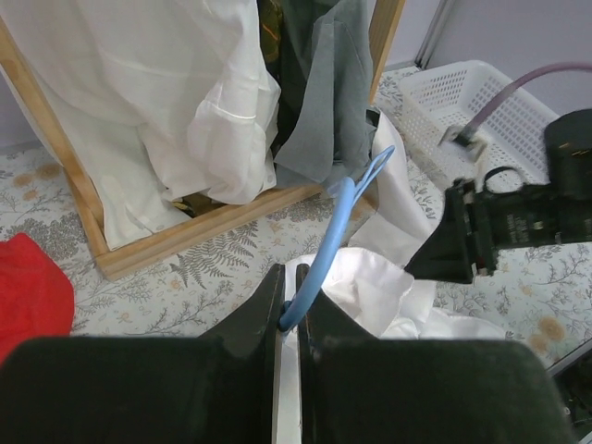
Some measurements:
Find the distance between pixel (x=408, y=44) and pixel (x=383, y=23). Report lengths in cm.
40.2 centimetres
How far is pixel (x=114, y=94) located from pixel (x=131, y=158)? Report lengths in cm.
15.3 centimetres
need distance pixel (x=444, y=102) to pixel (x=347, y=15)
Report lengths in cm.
60.0 centimetres
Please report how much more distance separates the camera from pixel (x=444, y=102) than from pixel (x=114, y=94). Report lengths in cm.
38.3 centimetres
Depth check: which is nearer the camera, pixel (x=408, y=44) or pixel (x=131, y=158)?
pixel (x=131, y=158)
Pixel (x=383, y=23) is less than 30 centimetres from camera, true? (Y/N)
N
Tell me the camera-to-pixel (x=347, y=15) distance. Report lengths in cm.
30.3 centimetres
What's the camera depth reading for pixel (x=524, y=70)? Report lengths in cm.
76.8 centimetres
